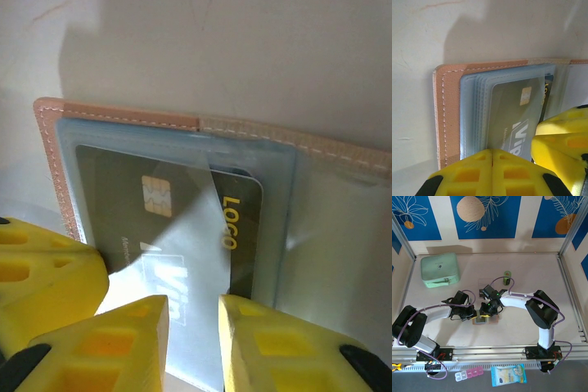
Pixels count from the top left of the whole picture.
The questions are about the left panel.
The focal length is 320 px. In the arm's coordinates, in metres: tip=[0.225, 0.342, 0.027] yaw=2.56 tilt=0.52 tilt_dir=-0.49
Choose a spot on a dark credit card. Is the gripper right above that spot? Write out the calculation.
Dark credit card: at (131, 208)
Going straight down, the gripper lands at: (199, 305)
Error right in the picture ≈ -0.022 m
Error up in the picture ≈ 0.028 m
Picture right, in the arm's axes = (cos(yaw), sin(yaw)) = (cos(2.56), sin(2.56)) = (-0.836, 0.549)
Picture up, in the arm's axes = (-sin(yaw), cos(yaw)) = (-0.549, -0.836)
Move = error right · picture right + error up · picture up = -0.022 · (-0.836, 0.549) + 0.028 · (-0.549, -0.836) = (0.003, -0.035) m
Goal = tip + move = (0.225, 0.342) + (0.003, -0.035) = (0.228, 0.307) m
Length of the move = √(0.003² + (-0.035)²) = 0.035 m
Lined up (within 0.02 m)? 0.035 ≥ 0.02, so no
